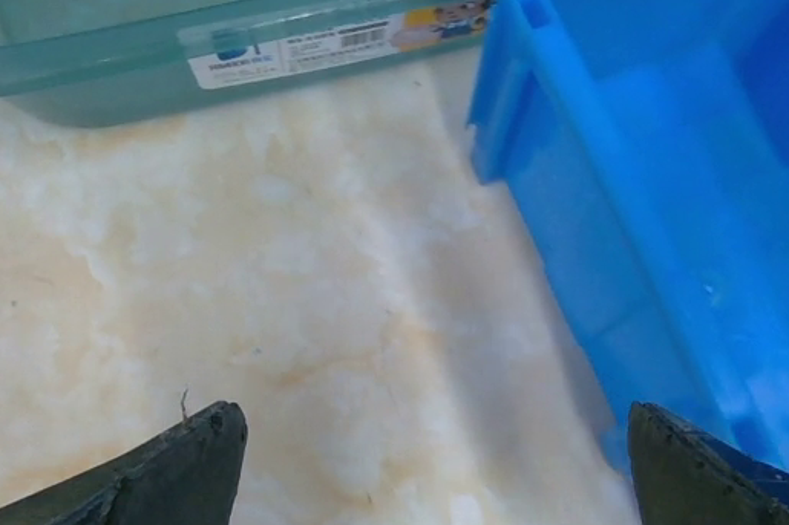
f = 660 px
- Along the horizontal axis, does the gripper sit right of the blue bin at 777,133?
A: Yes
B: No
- B
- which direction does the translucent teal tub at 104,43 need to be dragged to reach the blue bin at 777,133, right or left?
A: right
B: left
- A
